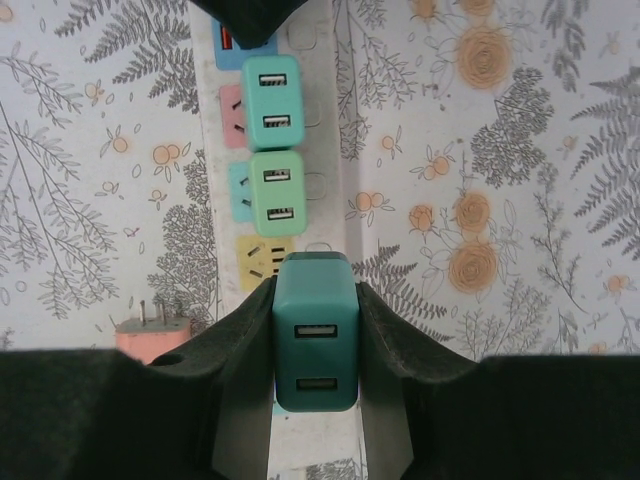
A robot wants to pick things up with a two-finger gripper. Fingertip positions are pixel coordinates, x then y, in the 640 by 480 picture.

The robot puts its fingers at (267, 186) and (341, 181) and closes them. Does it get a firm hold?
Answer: No

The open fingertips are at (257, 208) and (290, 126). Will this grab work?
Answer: No

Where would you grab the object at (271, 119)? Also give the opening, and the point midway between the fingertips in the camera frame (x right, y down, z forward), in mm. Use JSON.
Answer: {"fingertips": [[226, 152], [316, 149]], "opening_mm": 48, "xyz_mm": [-26, -46, 209]}

